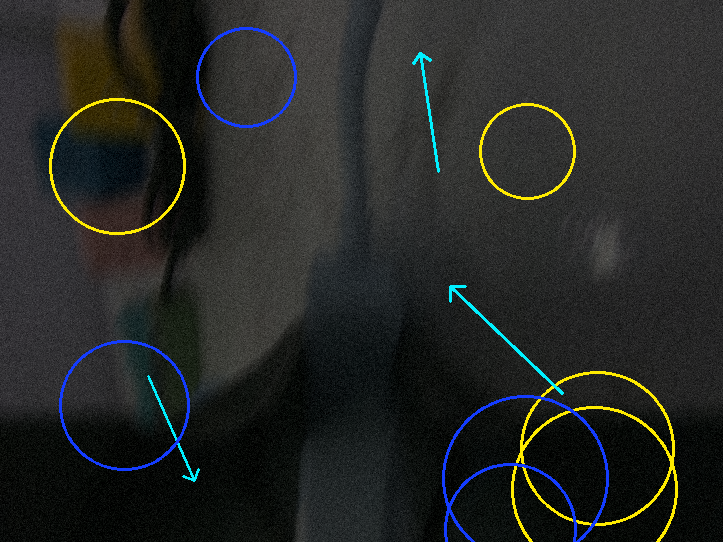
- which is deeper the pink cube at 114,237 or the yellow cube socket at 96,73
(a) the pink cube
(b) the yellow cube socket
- (a)
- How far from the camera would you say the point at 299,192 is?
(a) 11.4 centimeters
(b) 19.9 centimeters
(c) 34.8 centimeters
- (b)
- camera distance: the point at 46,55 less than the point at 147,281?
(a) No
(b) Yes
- (a)
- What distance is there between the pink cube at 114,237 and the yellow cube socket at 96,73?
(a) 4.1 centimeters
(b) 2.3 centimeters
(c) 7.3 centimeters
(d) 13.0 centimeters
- (d)
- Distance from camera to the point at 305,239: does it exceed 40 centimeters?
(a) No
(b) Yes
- (a)
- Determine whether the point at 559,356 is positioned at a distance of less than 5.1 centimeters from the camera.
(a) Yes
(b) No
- (b)
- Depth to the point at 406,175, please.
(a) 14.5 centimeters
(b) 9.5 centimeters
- (a)
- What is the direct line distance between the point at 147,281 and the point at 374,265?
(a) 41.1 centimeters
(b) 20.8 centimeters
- (a)
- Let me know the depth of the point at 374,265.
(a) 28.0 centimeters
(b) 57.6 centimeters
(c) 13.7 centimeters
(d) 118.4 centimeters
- (c)
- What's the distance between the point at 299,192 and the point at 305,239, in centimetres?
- 2.1 centimeters
